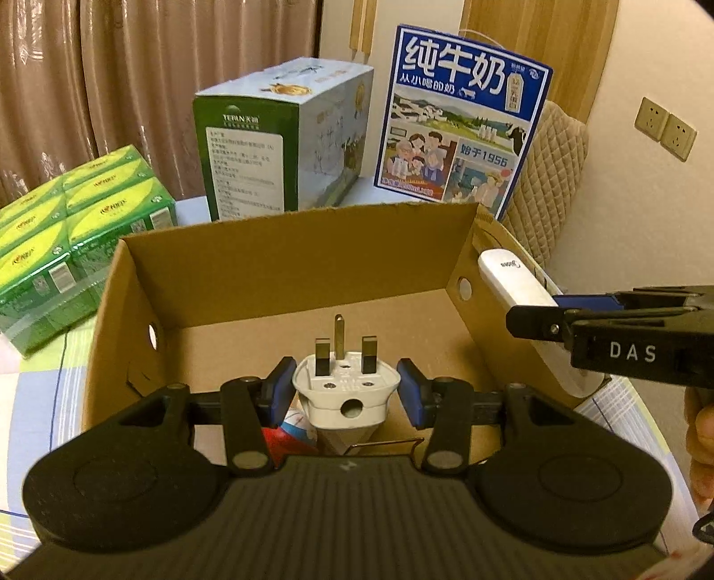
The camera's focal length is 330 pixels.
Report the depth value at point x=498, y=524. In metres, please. 0.042 metres
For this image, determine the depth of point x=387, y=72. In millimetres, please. 661 millimetres
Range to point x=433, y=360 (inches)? 12.9 inches
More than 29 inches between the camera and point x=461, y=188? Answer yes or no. No
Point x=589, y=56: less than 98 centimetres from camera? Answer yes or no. Yes
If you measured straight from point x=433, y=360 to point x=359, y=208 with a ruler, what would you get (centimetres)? 17.0 centimetres
